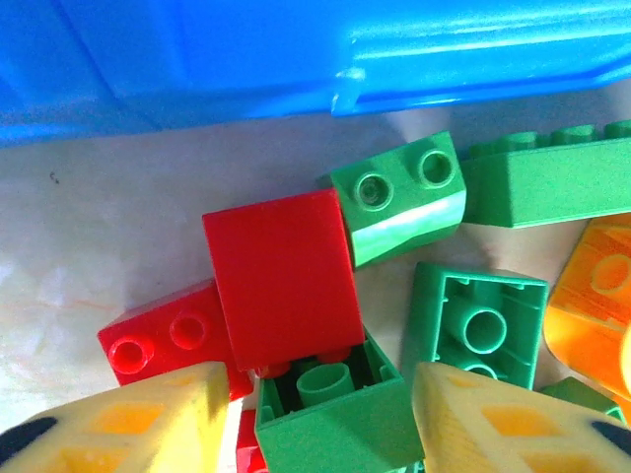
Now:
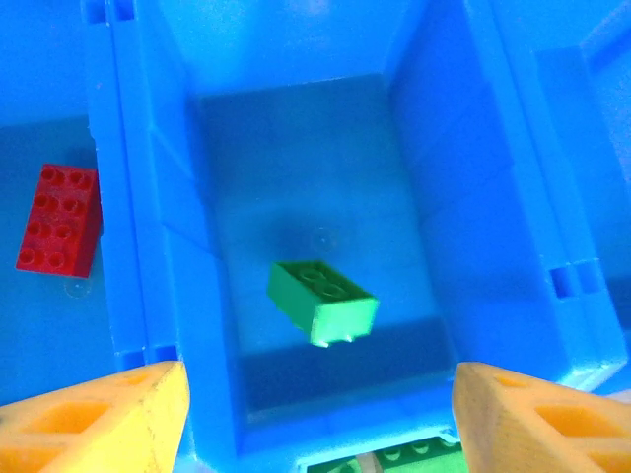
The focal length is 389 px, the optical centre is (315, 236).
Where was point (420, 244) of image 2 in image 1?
out of view
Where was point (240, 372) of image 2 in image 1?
out of view
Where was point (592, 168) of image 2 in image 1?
out of view
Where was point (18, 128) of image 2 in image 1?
out of view
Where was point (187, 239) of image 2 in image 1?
out of view
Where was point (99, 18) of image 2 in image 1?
out of view
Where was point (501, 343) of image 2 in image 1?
out of view
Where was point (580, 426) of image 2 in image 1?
on the gripper
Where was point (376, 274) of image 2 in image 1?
out of view
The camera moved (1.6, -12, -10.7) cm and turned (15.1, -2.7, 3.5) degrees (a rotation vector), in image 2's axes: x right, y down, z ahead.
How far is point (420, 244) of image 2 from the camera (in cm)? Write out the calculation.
Same point in image 1: out of view, so can't triangulate
Estimated depth ≈ 25.1 cm
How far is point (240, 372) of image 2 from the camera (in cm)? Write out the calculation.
Same point in image 1: out of view, so can't triangulate
Estimated depth ≈ 22.2 cm
